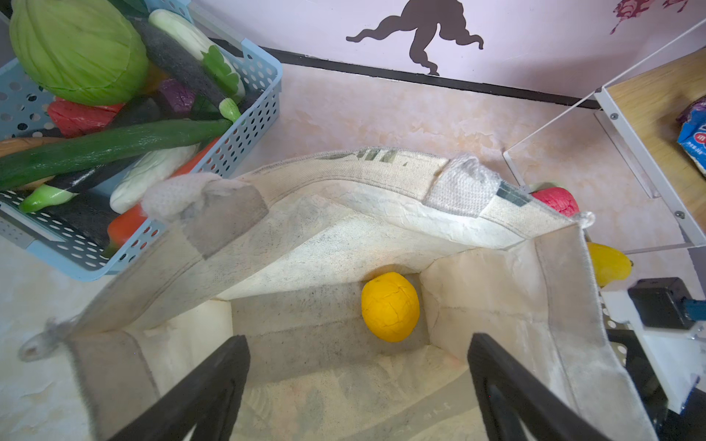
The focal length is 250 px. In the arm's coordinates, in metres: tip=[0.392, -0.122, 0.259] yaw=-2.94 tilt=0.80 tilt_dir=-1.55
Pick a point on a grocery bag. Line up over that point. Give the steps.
Grocery bag: at (266, 256)
Where the gripper would land: (320, 314)
Error right in the image ≈ -0.046 m
Error up in the image ≈ 0.043 m
Image right, in the arm's axes = (cos(yaw), sin(yaw)) = (cos(-2.94), sin(-2.94)) = (-0.980, -0.200)
Image up, in the arm's axes = (-sin(yaw), cos(yaw)) = (0.200, -0.980)
Move = error right · image right + error up · image up = -0.046 · (-0.980, -0.200) + 0.043 · (0.200, -0.980) = (0.054, -0.033) m
Target = tip + move = (0.392, -0.122) + (0.054, -0.033) = (0.446, -0.155) m
Length of the move = √(0.054² + (-0.033)²) = 0.063 m
Lined up before moving (within 0.02 m)? 0.063 ≥ 0.02, so no
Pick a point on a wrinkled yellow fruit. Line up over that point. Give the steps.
Wrinkled yellow fruit: at (391, 300)
Where the gripper would land: (320, 314)
Error right in the image ≈ 0.076 m
Error up in the image ≈ 0.015 m
Image right, in the arm's axes = (cos(yaw), sin(yaw)) = (cos(-2.94), sin(-2.94)) = (-0.980, -0.200)
Image up, in the arm's axes = (-sin(yaw), cos(yaw)) = (0.200, -0.980)
Move = error right · image right + error up · image up = 0.076 · (-0.980, -0.200) + 0.015 · (0.200, -0.980) = (-0.071, -0.030) m
Target = tip + move = (0.392, -0.122) + (-0.071, -0.030) = (0.321, -0.152) m
Length of the move = √((-0.071)² + (-0.030)²) = 0.077 m
Lined up before moving (within 0.02 m)? 0.077 ≥ 0.02, so no
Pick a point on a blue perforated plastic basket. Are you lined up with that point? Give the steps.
Blue perforated plastic basket: at (64, 247)
Where the gripper would land: (320, 314)
Error right in the image ≈ -0.245 m
Error up in the image ≈ 0.063 m
Image right, in the arm's axes = (cos(yaw), sin(yaw)) = (cos(-2.94), sin(-2.94)) = (-0.980, -0.200)
Image up, in the arm's axes = (-sin(yaw), cos(yaw)) = (0.200, -0.980)
Move = error right · image right + error up · image up = -0.245 · (-0.980, -0.200) + 0.063 · (0.200, -0.980) = (0.253, -0.013) m
Target = tip + move = (0.392, -0.122) + (0.253, -0.013) = (0.645, -0.135) m
Length of the move = √(0.253² + (-0.013)²) = 0.253 m
Lined up (within 0.02 m)? 0.253 ≥ 0.02, so no
